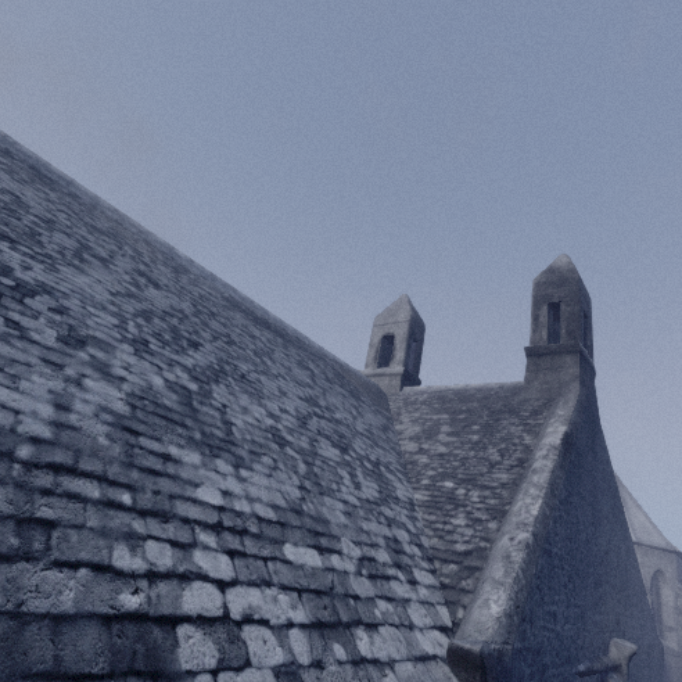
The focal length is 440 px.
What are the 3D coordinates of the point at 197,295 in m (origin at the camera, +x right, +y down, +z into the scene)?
(-2.85, -0.88, 8.70)

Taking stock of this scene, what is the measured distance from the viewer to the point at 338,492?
619 centimetres

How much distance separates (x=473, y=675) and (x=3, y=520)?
4.59 m

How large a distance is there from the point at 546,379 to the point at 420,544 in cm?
655

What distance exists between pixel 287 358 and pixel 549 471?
5.50 m

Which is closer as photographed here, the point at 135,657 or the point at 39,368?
the point at 135,657

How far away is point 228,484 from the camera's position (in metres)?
4.39

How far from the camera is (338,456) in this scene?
727cm

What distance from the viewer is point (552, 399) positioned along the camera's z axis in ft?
36.6

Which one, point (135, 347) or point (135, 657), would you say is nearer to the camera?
point (135, 657)

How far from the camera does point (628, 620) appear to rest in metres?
11.4

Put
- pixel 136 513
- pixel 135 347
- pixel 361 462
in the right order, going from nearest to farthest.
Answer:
pixel 136 513 < pixel 135 347 < pixel 361 462

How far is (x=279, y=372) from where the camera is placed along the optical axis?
840 centimetres

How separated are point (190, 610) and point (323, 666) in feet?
4.05

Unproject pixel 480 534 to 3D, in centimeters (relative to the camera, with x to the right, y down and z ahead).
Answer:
(220, 307, 712)

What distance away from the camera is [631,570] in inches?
484

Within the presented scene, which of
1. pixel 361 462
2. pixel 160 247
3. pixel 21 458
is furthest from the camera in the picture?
pixel 160 247

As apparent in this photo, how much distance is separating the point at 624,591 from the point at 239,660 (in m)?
12.4

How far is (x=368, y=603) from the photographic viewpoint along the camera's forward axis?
461cm

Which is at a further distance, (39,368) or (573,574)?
(573,574)

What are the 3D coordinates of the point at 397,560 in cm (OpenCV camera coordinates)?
(74, 291, 590)

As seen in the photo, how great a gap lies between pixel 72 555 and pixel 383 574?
12.2 ft

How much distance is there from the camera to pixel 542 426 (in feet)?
32.7
